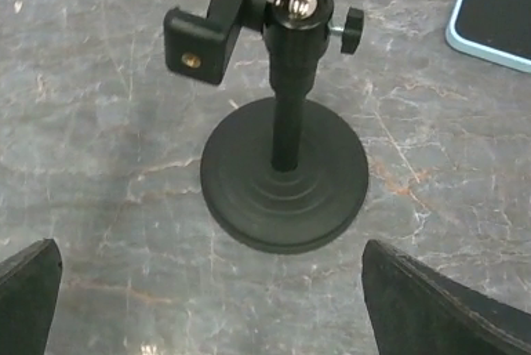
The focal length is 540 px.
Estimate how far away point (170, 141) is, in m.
0.389
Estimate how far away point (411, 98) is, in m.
0.389
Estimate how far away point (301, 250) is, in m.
0.348
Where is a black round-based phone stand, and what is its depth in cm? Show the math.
Pixel: (272, 212)
Opposite edges: (200, 176), (367, 176)
Size in the image = 367 - 200 = 167 px
True size: about 11.0 cm
Depth = focal length * true size / size in the image = 540 * 11.0 / 167 = 35.6 cm
